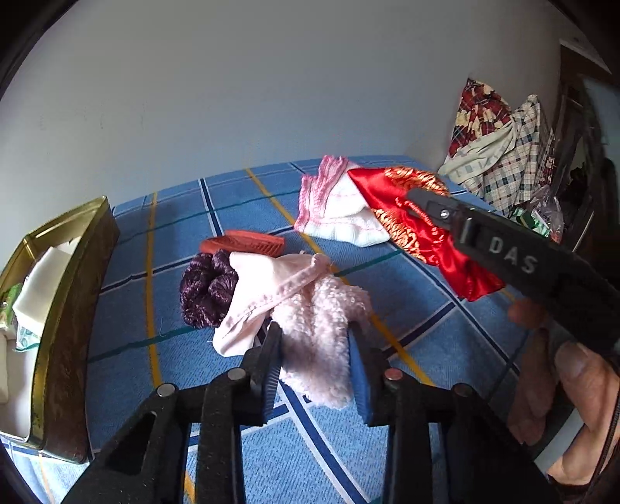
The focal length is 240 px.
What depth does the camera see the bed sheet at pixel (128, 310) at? About 153 millimeters.
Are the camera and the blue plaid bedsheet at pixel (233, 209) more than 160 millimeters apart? Yes.
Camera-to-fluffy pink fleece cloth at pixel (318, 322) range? About 117 millimeters.
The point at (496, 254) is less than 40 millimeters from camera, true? No.
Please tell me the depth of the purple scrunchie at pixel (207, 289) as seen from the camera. About 147 millimeters.
